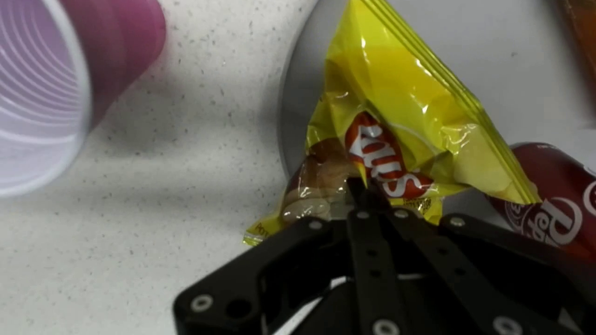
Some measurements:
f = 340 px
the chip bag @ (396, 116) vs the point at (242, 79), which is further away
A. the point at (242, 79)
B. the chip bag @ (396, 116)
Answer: A
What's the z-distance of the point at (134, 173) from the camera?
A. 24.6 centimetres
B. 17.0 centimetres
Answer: A
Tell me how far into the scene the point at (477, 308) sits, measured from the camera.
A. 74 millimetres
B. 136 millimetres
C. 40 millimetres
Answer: A
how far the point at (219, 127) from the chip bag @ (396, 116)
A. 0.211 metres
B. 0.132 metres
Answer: B
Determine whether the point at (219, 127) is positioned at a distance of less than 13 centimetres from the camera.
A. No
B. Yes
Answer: A
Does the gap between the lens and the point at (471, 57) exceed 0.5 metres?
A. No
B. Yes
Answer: A
